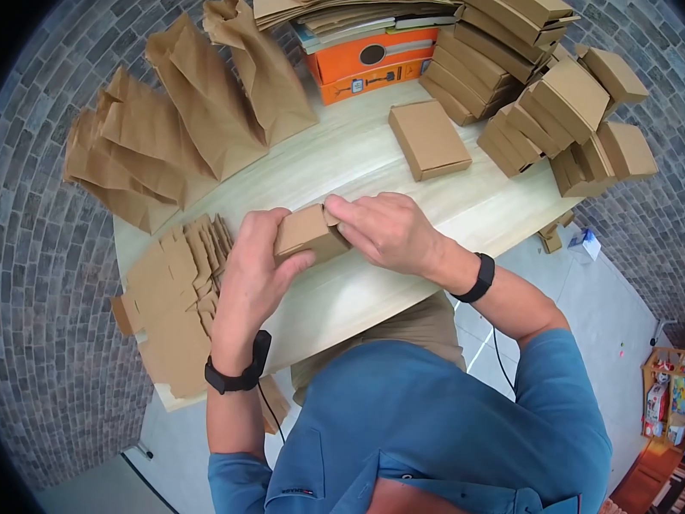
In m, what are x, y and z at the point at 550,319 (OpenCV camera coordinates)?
(0.267, 0.079, 0.253)

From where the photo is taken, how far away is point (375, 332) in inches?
20.50

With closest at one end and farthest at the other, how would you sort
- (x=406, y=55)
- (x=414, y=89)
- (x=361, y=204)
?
(x=361, y=204)
(x=406, y=55)
(x=414, y=89)

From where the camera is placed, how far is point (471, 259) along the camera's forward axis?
0.294 metres

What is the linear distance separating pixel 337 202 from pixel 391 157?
0.745ft

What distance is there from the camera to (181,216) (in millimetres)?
470

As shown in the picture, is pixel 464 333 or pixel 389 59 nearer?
pixel 389 59

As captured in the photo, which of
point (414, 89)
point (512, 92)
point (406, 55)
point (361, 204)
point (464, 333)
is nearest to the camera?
point (361, 204)

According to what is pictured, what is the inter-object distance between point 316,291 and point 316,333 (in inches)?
2.67

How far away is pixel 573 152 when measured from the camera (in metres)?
0.322

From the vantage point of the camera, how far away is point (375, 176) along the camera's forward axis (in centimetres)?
44.9

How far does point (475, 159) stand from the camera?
427 mm

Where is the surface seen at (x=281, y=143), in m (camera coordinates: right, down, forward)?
(-0.123, -0.223, 0.475)

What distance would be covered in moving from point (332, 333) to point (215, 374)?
202mm

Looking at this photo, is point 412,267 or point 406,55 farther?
point 406,55

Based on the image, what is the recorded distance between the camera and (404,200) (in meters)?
0.277

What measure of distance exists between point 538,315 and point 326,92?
0.523 meters

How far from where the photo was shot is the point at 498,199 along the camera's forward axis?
1.362 ft

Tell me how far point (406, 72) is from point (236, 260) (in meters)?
0.497

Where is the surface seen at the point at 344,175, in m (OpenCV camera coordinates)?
(0.003, -0.146, 0.460)

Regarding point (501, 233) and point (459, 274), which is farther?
point (501, 233)

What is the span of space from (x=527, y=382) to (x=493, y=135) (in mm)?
400

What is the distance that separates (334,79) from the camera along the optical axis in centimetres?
41.9
